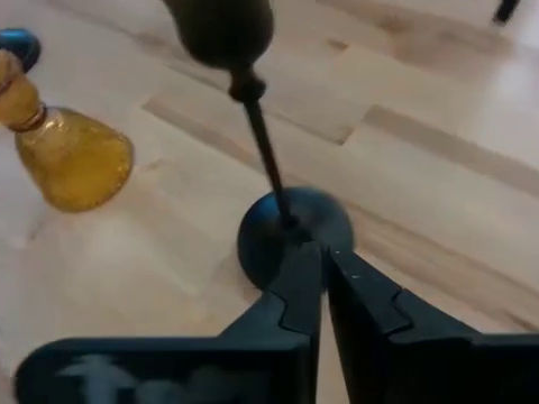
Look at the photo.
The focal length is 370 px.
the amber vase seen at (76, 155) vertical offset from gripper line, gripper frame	2 mm up
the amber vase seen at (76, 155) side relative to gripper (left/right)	left
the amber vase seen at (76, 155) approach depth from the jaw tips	131 mm
